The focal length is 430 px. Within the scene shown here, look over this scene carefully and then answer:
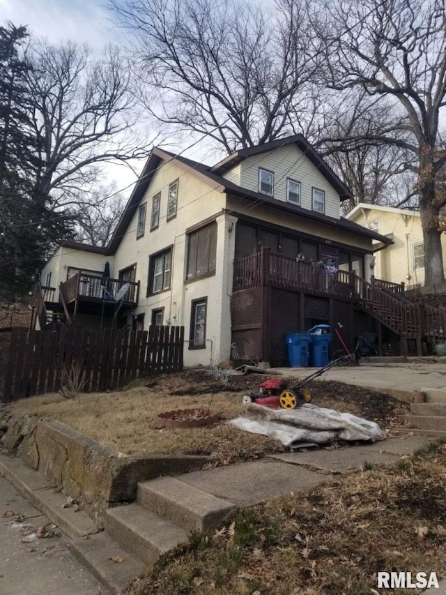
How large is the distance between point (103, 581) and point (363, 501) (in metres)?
1.78

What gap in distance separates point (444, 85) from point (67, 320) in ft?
71.9

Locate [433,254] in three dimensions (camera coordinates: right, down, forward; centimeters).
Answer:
(1025, -211, 2120)

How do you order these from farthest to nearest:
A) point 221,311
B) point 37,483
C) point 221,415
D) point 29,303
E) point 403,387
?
point 29,303, point 221,311, point 403,387, point 221,415, point 37,483

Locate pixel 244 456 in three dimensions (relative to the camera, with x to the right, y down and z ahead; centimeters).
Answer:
(21, 158, 434)

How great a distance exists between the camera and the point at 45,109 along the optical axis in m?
30.8

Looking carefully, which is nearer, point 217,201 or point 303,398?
point 303,398

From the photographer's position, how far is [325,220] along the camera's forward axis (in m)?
16.8

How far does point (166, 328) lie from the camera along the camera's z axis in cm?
1208

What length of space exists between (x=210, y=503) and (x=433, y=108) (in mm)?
25099

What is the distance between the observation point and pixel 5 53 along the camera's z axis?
26656mm

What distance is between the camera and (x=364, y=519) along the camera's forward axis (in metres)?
2.75

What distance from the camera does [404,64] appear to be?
69.7ft

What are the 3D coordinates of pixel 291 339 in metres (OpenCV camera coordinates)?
(2.03, 1.23, 12.84)

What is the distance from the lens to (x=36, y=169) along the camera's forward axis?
27109mm

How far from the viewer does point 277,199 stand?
55.8 feet

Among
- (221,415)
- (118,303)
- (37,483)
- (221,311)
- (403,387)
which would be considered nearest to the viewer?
(37,483)

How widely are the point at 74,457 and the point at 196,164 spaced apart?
574 inches

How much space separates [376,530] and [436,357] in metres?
11.1

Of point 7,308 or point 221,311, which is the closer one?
point 221,311

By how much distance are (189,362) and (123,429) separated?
9969 mm

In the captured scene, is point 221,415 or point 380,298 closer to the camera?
point 221,415

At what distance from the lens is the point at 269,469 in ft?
12.7
